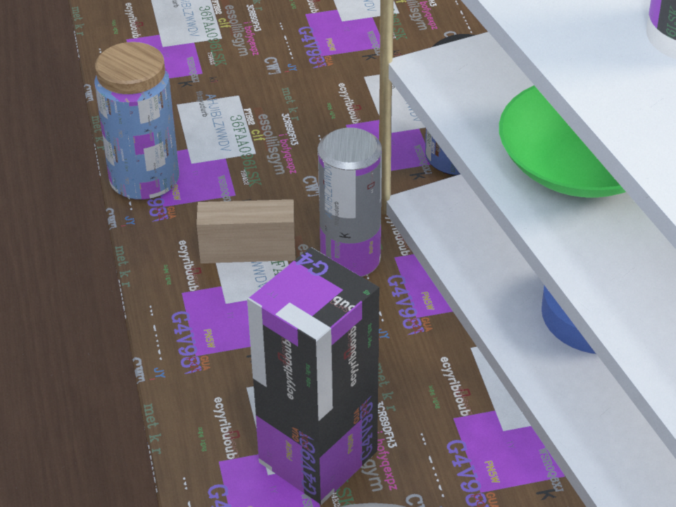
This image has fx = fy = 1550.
How far is the spot at pixel (94, 189) from where the picture was taken?
Options: 4.36 meters | 2.57 meters | 7.39 meters | 1.52 meters
2.57 meters
does the block at (246, 231) sit closer to the lens than the box at (315, 372) does
Options: No | Yes
No
I want to know how far the jar at (136, 120) is from the camera.
Options: 1.93 meters | 2.73 meters | 1.37 meters
1.37 meters
Which is the more faraway one, the can at (351, 198) or the spot at pixel (16, 196)?
Options: the spot at pixel (16, 196) | the can at (351, 198)
the spot at pixel (16, 196)
